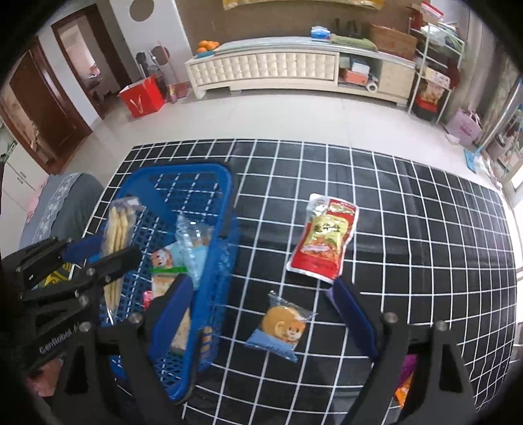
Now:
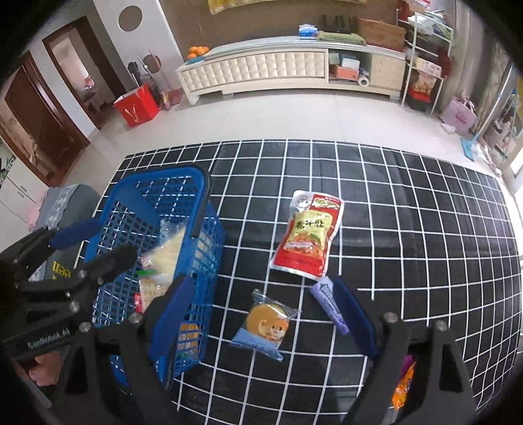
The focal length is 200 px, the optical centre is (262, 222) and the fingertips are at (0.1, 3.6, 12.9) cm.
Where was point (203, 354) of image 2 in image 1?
[215, 355]
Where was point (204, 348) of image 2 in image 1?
[216, 349]
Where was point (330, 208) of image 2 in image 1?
[346, 213]
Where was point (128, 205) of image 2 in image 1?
[141, 198]
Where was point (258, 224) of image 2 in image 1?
[274, 225]
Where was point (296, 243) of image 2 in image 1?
[314, 247]
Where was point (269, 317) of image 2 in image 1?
[286, 318]
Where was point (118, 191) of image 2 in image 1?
[131, 183]
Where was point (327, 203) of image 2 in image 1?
[343, 208]
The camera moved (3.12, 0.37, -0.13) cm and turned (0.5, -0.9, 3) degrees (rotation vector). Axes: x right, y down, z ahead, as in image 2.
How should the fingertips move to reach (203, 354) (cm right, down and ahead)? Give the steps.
In image 1: (215, 355)
Lens distortion: too large to triangulate
Estimated depth ≈ 22.7 cm
Right of the camera ≈ -8.2 cm
Down from the camera ≈ 18.5 cm
Offset = (right, down, depth) − fingertips = (-8.2, 18.5, 22.7) − (0.1, 3.6, 12.9) = (-8.3, 14.9, 9.8) cm
Would closing now pinch that exact spot? no
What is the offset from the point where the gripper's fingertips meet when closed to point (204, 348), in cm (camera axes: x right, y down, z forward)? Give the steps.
In image 1: (216, 349)
Lens distortion: too large to triangulate
Estimated depth ≈ 23.1 cm
Right of the camera ≈ -8.1 cm
Down from the camera ≈ 17.6 cm
Offset = (right, down, depth) − fingertips = (-8.1, 17.6, 23.1) − (0.1, 3.6, 12.9) = (-8.2, 14.0, 10.2) cm
Would closing now pinch that exact spot? no
